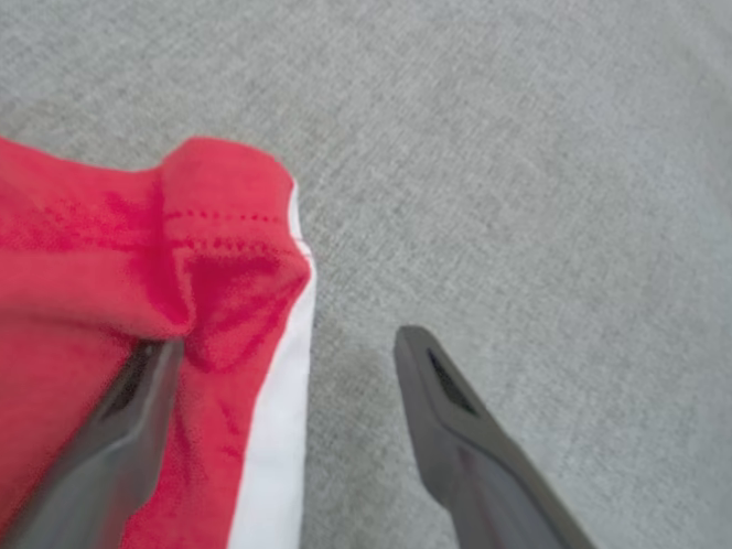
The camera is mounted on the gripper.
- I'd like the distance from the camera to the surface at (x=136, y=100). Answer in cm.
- approximately 11.4 cm
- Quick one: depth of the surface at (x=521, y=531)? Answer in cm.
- approximately 6.7 cm
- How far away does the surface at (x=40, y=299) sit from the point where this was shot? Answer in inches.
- approximately 3.2 in
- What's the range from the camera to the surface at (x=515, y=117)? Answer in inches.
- approximately 6.5 in
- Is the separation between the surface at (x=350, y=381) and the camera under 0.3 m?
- yes
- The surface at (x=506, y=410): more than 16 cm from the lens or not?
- no
